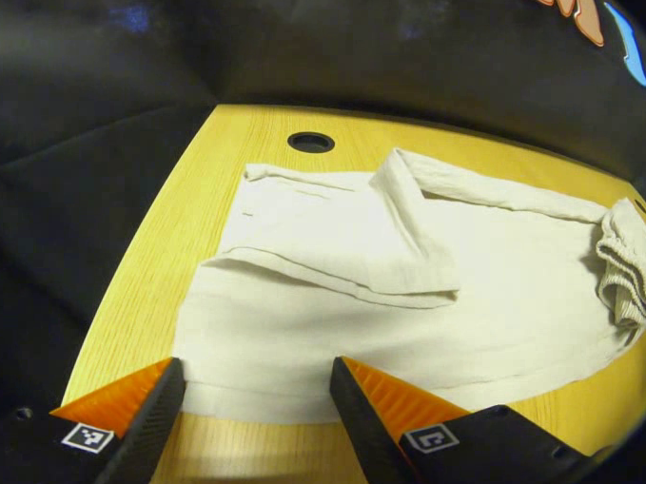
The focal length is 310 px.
Question: The surface at [203, 343] — depth?
(1) 5.7 inches (2) 8.3 inches
Answer: 1

Question: Compute the depth of the surface at [401, 447] in camera coordinates.
(1) 0.8 inches (2) 0.4 inches (3) 1.5 inches (4) 2.9 inches
Answer: 4

Question: How far is the surface at [260, 210] from where the picture was taken?
(1) 2.3 inches (2) 9.0 inches (3) 4.6 inches (4) 17.8 inches
Answer: 2

Question: Depth order question: does the surface at [151, 249] come after the surface at [234, 105] going away from the camera?
(1) No (2) Yes
Answer: 1

Question: Pick the farther one: the surface at [216, 200] or the surface at [434, 135].
(1) the surface at [434, 135] (2) the surface at [216, 200]
Answer: 1

Question: Compute the norm of the vector from the surface at [216, 200] to the surface at [434, 135].
(1) 19.9 inches (2) 8.4 inches (3) 13.0 inches
Answer: 3

Question: distance the surface at [151, 249] and the surface at [234, 105]
(1) 44.9 inches (2) 12.1 inches (3) 29.0 inches (4) 18.8 inches
Answer: 2

Question: Work out how far the surface at [260, 210] is from the surface at [401, 447].
(1) 4.6 inches (2) 13.5 inches (3) 7.9 inches
Answer: 3

